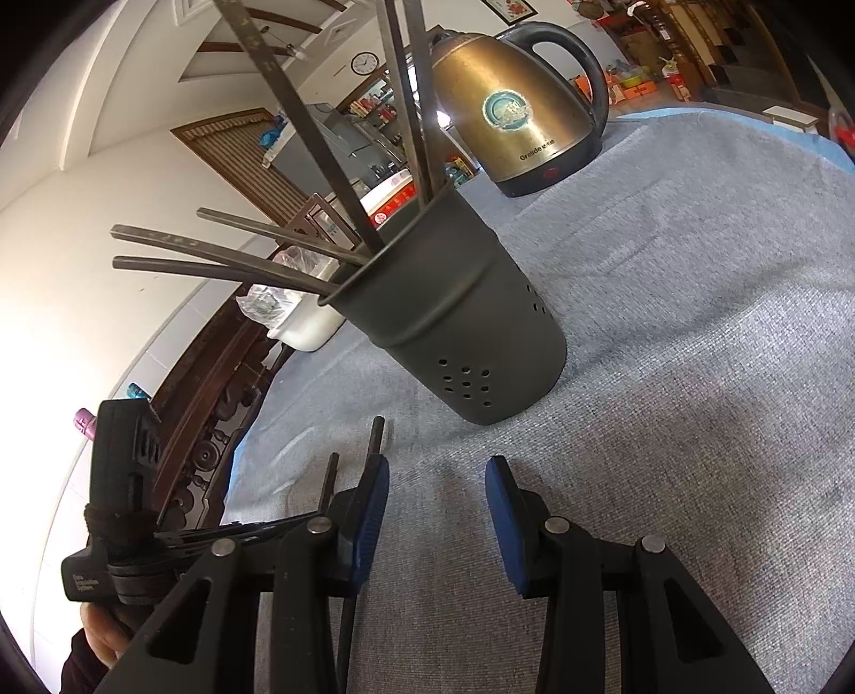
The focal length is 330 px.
Measured horizontally, which side edge of the photo is a longer distance from the gray cloth at pixel (x=690, y=263): left or right?
(1) right
(2) left
(2) left
Suppose two copies of the gray cloth at pixel (x=690, y=263) slid sideways at the same speed in opposite directions. Which way, left or right, is the one that exits the photo first going?
(1) right
(2) left
(1) right
